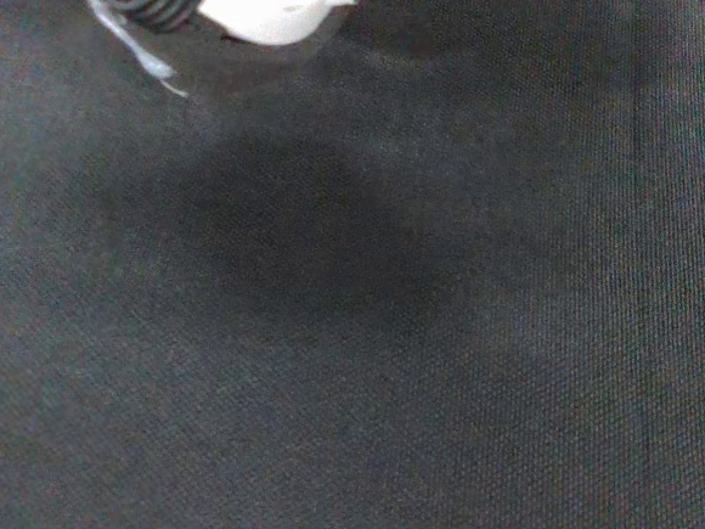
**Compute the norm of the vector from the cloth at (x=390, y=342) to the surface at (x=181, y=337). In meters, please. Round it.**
0.03 meters.

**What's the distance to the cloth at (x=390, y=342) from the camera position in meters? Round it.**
0.12 meters.

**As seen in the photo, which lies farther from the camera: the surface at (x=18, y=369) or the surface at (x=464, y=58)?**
The surface at (x=464, y=58).

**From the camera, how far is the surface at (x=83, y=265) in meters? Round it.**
0.12 meters.

